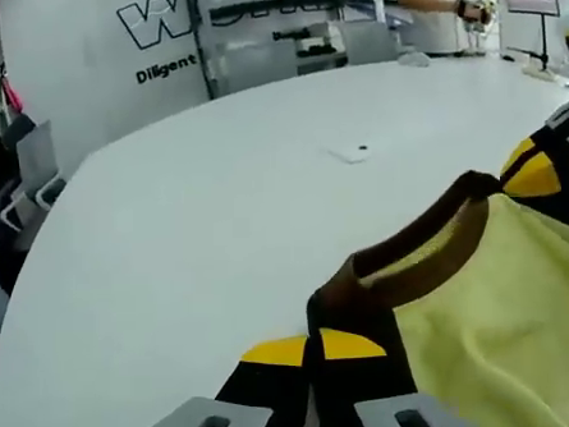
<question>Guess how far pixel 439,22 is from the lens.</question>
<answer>Approximately 0.962 m.</answer>
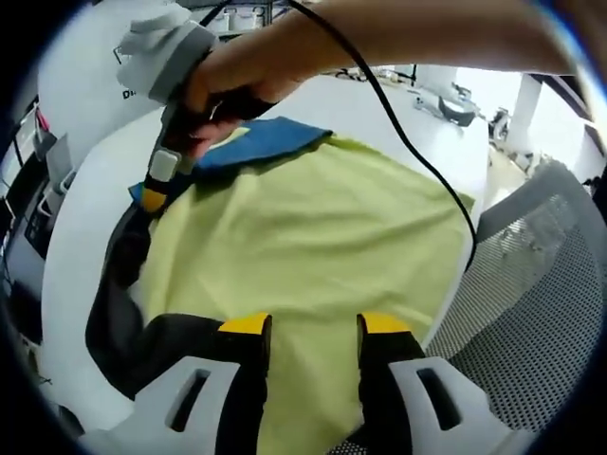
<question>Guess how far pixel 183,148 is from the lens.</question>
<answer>Approximately 0.126 m.</answer>
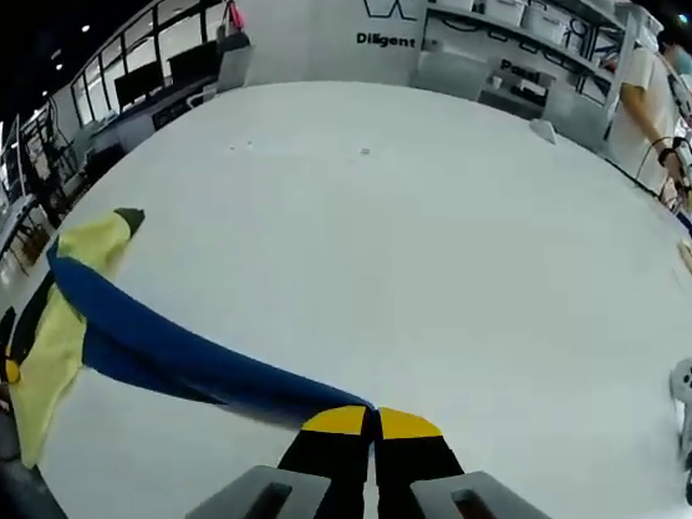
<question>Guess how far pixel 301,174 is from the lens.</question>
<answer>Approximately 0.319 m.</answer>
